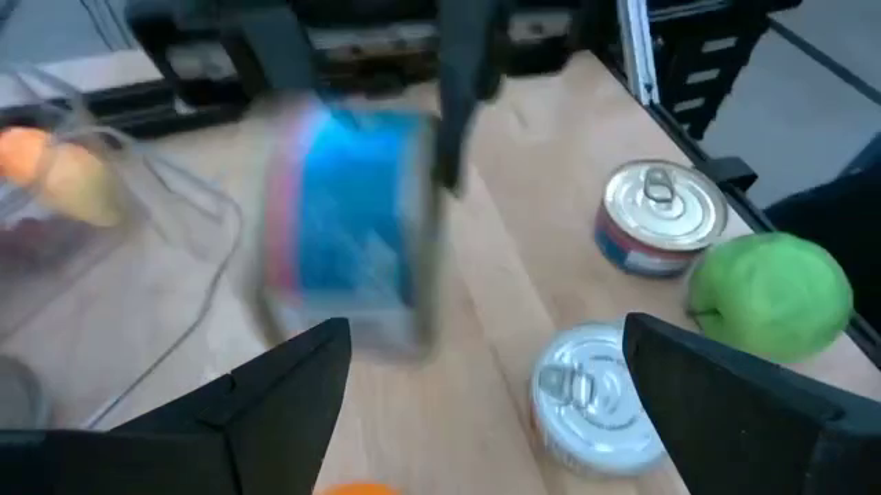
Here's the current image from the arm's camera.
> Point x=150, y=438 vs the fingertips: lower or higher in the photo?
Lower.
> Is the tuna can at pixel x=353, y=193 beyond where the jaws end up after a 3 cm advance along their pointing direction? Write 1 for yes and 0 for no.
0
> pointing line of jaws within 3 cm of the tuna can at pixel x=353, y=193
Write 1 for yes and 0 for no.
0
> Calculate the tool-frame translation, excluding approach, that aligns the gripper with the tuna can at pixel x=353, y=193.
3.3 cm left, 3.1 cm up.
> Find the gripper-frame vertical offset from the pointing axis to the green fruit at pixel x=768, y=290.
4.8 cm down.
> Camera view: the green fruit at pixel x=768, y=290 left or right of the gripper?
Right.
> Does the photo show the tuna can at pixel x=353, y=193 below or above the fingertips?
Above.
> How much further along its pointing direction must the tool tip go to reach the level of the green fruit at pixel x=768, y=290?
About 12.5 cm.
